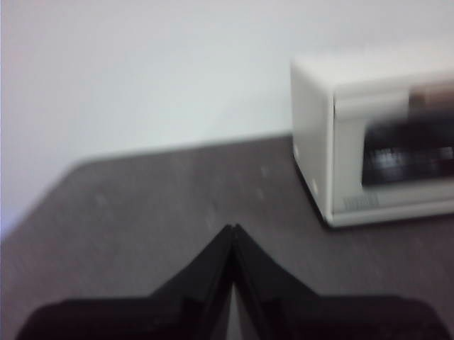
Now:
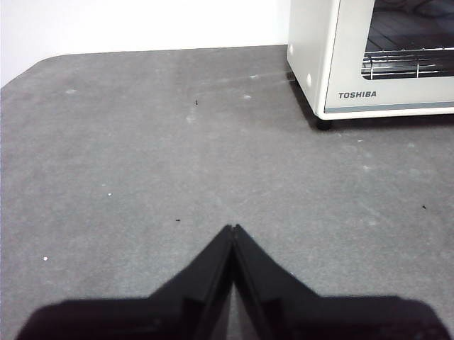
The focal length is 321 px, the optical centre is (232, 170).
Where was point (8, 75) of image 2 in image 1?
[42, 179]
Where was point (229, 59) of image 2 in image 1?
[240, 153]
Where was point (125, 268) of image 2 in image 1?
out of view
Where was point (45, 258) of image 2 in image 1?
out of view
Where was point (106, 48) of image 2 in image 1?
[130, 149]
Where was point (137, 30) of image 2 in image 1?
[157, 132]
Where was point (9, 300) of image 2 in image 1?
out of view
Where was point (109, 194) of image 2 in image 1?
hidden
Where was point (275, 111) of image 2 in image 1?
[287, 209]
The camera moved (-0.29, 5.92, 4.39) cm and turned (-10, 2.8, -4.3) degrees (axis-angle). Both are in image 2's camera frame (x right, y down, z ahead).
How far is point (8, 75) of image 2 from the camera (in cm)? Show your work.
In image 1: (42, 179)
Lens distortion: small
Corrected for the turn = (42, 179) rotated by (10, -2.8, 4.3) degrees = (19, 106)
Parallax in y = 106 - 75 = 31 px
Pixels from centre = 106 - 170 = -64 px
Depth = (focal length * move down - pixels from centre * move ahead) / parallax = (321 * 5.92 - (-64) * 4.39) / 31 = (1900.32 - (-280.96)) / 31 = 2181.28 / 31 = 70.4 cm
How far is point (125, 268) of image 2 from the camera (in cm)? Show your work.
In image 1: out of view, so can't triangulate
Depth by eye ~ 24.1 cm
